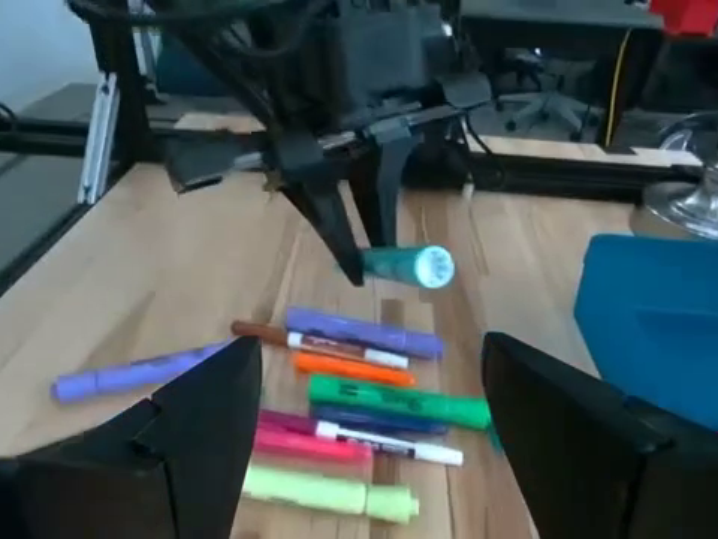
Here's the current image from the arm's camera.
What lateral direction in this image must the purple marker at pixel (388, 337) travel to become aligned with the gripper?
left
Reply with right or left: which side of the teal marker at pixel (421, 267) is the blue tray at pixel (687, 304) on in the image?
right
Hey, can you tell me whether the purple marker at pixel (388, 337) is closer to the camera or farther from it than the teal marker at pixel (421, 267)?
farther
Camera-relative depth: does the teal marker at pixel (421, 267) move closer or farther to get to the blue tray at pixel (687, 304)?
farther
